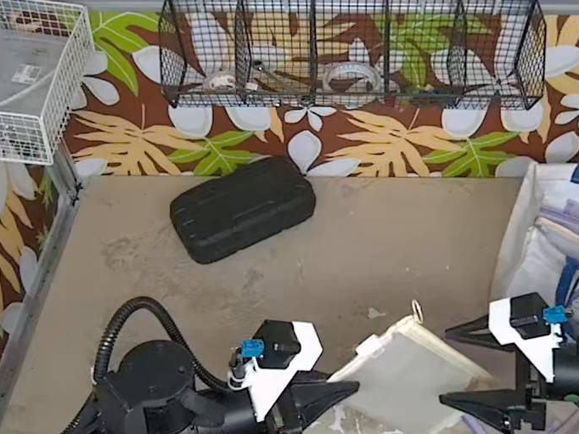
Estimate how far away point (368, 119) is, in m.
1.16
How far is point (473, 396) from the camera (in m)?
0.59
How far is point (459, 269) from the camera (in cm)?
111.4
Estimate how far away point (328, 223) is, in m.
1.18
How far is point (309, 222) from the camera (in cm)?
117.5
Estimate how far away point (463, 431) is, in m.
0.92
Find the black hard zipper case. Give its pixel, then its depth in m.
(275, 193), 1.143 m
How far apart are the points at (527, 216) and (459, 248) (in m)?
0.18
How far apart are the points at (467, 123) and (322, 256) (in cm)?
37.2
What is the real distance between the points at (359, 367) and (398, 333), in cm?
5.0
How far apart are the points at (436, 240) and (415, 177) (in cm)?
17.3
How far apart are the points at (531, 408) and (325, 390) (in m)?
0.19
